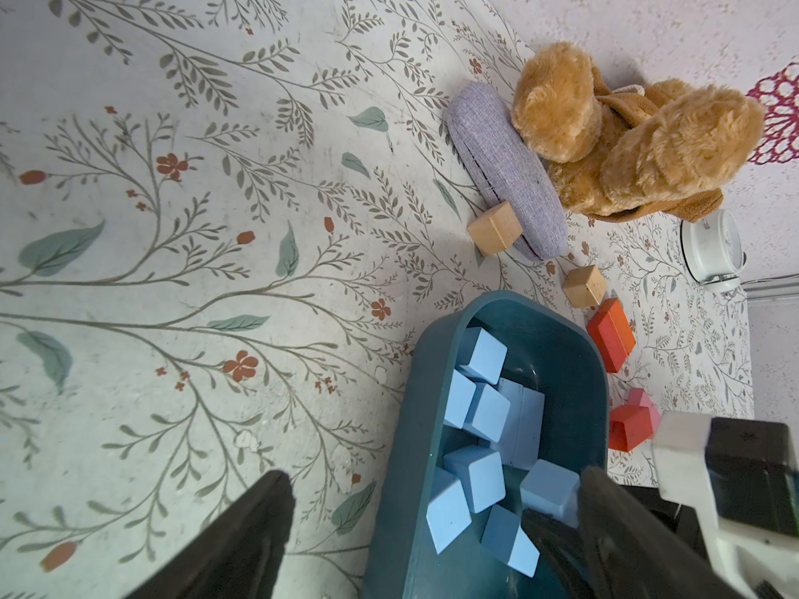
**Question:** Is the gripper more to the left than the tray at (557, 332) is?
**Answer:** Yes.

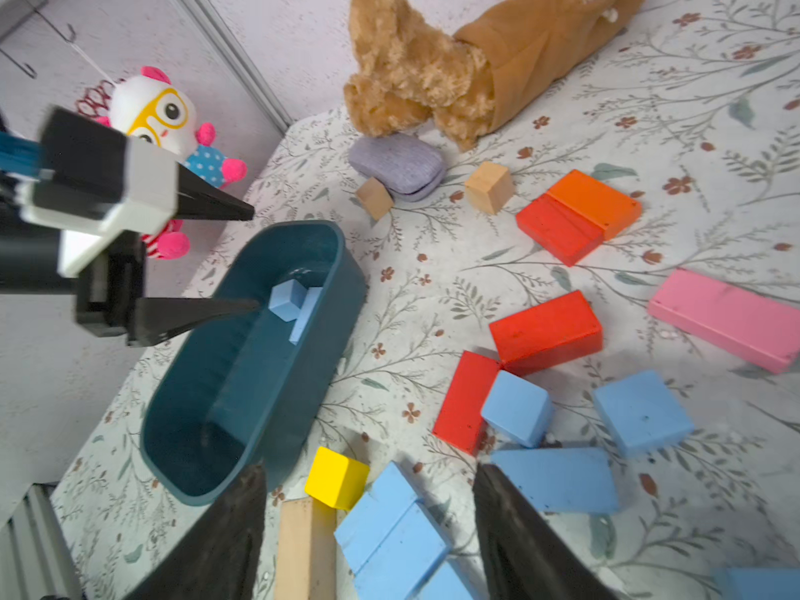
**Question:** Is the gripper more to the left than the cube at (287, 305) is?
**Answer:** No.

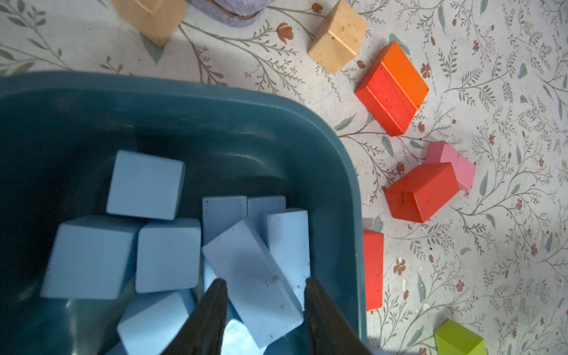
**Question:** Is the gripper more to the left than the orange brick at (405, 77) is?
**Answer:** Yes.

